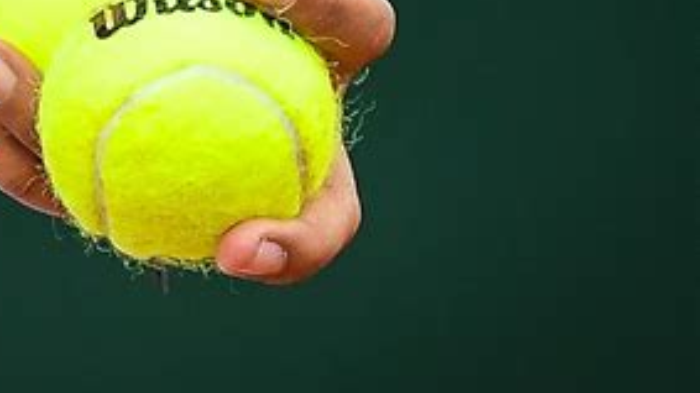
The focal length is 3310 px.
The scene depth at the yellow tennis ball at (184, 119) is 74 centimeters.
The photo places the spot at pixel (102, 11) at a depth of 74 centimeters.
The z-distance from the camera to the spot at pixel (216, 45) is 74 centimeters.
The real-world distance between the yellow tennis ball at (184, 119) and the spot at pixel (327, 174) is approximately 5 centimeters.
